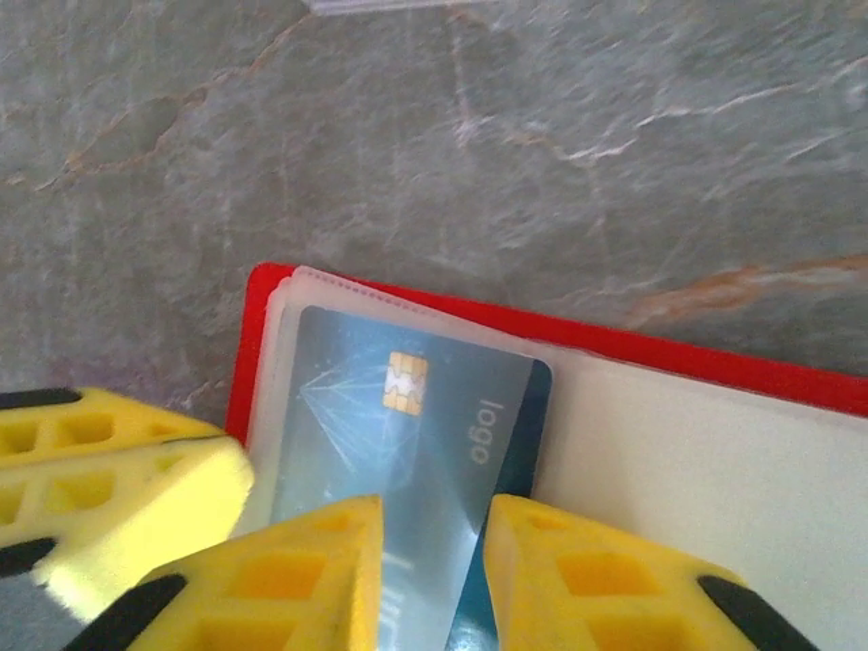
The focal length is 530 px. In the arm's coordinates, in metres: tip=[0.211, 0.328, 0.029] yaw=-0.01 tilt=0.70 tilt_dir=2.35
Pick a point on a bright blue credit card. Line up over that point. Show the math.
Bright blue credit card: at (421, 419)
Spot straight below the gripper: (481, 496)
Offset right in the picture ≈ -0.014 m
Offset up in the picture ≈ 0.014 m
Picture right, in the arm's axes = (cos(yaw), sin(yaw)) = (cos(-0.01), sin(-0.01)) = (1.000, -0.010)
Picture up, in the arm's axes = (-sin(yaw), cos(yaw)) = (0.010, 1.000)
Move = offset right · picture right + offset up · picture up = -0.014 · (1.000, -0.010) + 0.014 · (0.010, 1.000) = (-0.014, 0.014) m
Target = tip + move = (0.211, 0.328) + (-0.014, 0.014) = (0.197, 0.342) m
Distance to move = √((-0.014)² + 0.014²) = 0.01980 m
Already lined up (within 0.02 m)? 0.01980 < 0.02, so yes
